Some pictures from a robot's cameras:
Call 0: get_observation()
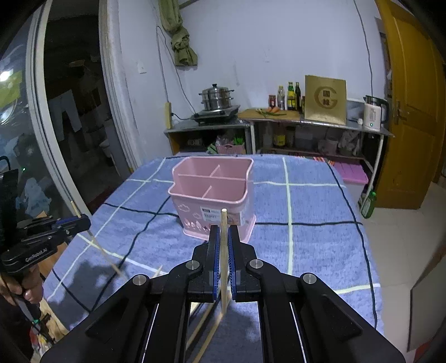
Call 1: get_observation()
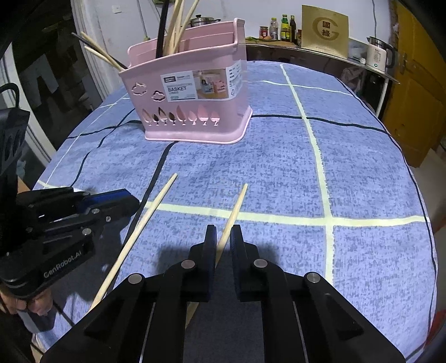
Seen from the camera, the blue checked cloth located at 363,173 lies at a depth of 13.8cm.
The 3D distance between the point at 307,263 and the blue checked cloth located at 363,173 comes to 11.9cm.
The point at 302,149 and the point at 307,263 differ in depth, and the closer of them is the point at 307,263.
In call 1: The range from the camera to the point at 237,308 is 9.3cm.
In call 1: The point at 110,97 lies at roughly 46.3cm from the camera.
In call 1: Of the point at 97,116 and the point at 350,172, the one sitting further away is the point at 97,116.
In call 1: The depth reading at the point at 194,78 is 14.0cm.
